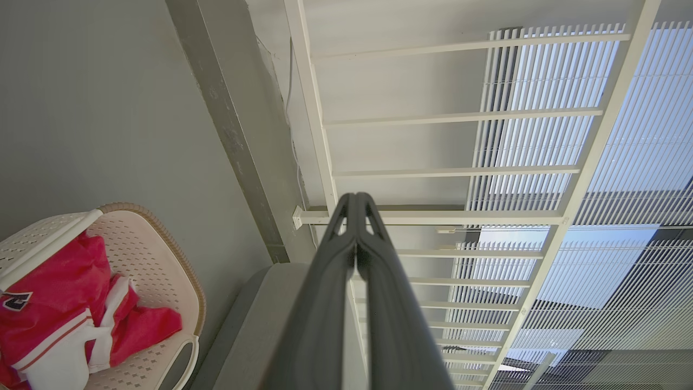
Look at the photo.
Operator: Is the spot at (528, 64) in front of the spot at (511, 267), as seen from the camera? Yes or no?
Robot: Yes
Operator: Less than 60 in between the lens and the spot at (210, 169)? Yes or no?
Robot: Yes
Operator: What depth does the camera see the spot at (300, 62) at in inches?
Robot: 28.1 in
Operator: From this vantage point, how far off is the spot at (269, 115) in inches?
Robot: 34.3 in
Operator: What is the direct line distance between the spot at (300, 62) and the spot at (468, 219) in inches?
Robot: 30.5 in
